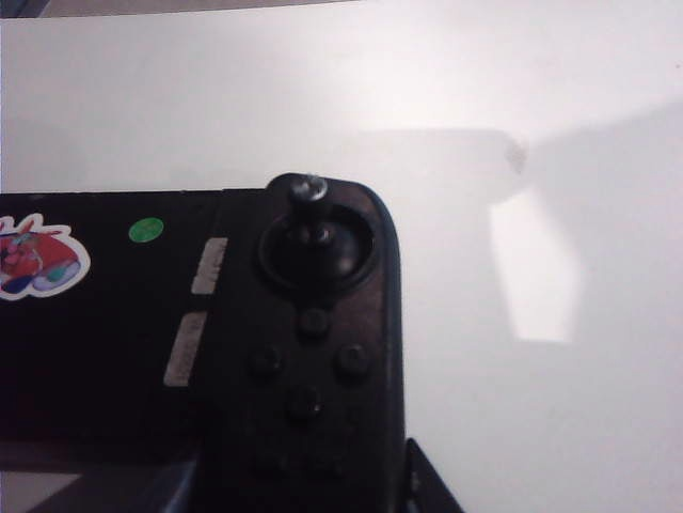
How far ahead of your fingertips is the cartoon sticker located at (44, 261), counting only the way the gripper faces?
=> 5.3 cm
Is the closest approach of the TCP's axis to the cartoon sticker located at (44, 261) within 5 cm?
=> No
